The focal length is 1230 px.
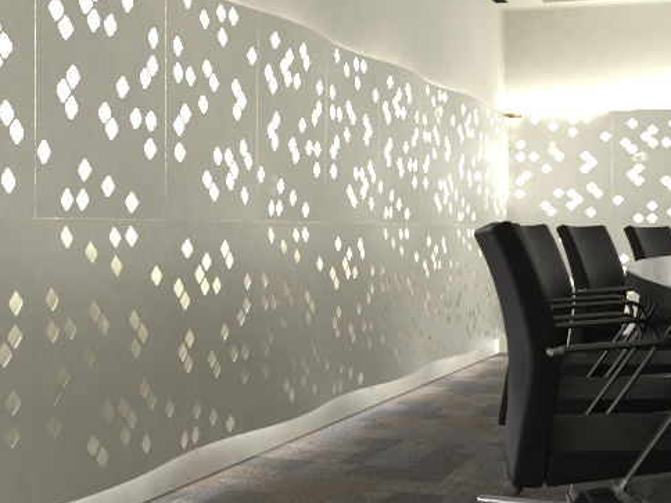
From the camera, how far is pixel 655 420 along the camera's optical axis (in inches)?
89.9

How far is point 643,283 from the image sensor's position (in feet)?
7.44

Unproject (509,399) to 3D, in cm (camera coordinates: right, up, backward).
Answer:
(32, -27, -223)

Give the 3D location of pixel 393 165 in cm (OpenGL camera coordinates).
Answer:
(24, 36, -512)

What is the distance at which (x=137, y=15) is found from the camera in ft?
10.1

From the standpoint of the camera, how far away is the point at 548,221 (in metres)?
7.05

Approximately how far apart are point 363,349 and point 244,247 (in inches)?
48.7

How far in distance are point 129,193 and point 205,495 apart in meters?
0.88

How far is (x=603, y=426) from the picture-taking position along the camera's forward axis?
88.2 inches

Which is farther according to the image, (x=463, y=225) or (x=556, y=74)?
(x=556, y=74)

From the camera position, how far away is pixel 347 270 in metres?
4.77

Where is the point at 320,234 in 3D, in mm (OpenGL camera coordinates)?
(-51, 59, -4343)

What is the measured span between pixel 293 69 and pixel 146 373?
131cm

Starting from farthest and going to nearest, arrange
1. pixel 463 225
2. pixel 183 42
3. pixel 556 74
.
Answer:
pixel 556 74
pixel 463 225
pixel 183 42

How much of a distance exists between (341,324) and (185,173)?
1.38m

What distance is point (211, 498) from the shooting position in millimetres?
3343

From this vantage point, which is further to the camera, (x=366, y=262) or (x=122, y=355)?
(x=366, y=262)

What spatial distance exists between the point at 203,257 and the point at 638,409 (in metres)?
1.34

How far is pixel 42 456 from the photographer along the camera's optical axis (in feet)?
8.96

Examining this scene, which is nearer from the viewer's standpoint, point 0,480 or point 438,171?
point 0,480

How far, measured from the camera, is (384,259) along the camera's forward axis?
5039 mm

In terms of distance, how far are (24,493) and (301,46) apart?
6.37 ft

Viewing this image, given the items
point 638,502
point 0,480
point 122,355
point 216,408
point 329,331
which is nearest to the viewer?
point 638,502
